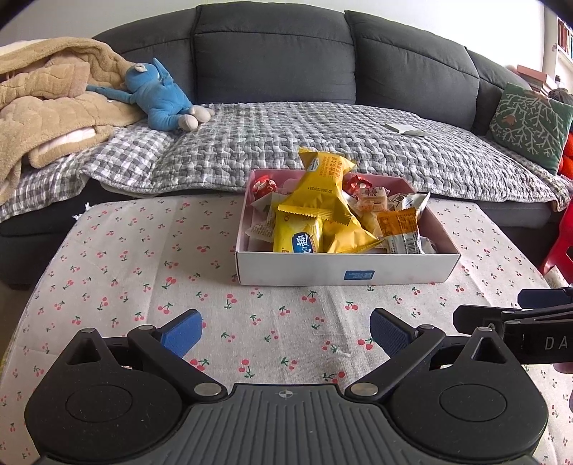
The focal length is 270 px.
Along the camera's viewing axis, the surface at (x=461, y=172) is 468 mm out.
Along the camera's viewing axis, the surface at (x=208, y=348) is 227 mm out.
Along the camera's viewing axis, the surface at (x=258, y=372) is 212 mm out.
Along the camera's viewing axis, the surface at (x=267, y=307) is 268 mm out.
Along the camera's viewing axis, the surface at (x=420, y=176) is 447 mm out.
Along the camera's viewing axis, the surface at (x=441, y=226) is 305 mm out.
